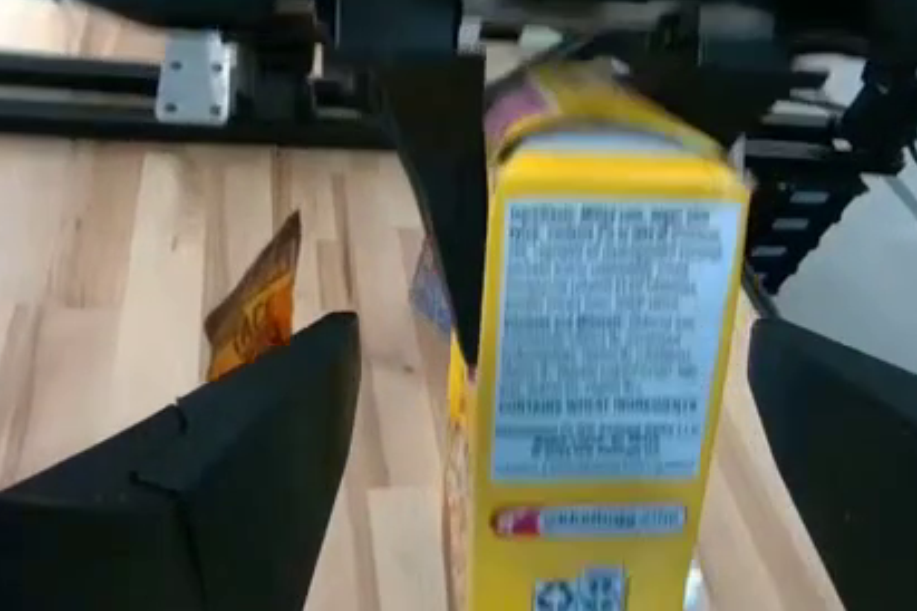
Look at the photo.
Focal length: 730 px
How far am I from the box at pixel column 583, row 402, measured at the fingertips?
0.015 m.
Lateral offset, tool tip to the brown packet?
0.128 m to the left.
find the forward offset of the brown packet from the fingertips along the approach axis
0.215 m.
